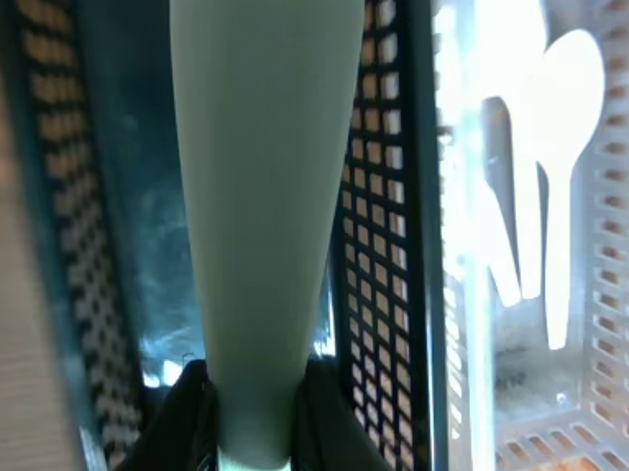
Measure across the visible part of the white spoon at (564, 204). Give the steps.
Real size ~ 16.8 cm
Edges: (559, 349), (570, 32)
Apparent size = sqrt((570 - 559)**2 + (349 - 32)**2) = 317 px
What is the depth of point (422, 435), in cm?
19.7
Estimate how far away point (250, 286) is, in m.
0.075
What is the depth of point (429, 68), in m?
0.162
